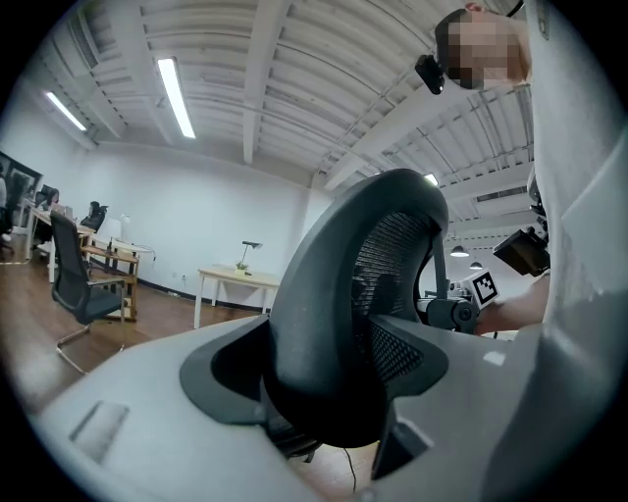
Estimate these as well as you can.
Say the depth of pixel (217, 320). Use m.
1.74 m.
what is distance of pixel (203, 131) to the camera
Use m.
1.87 m.
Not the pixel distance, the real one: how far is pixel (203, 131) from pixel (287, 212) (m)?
2.23 m.
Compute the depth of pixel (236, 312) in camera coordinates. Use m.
2.21 m.
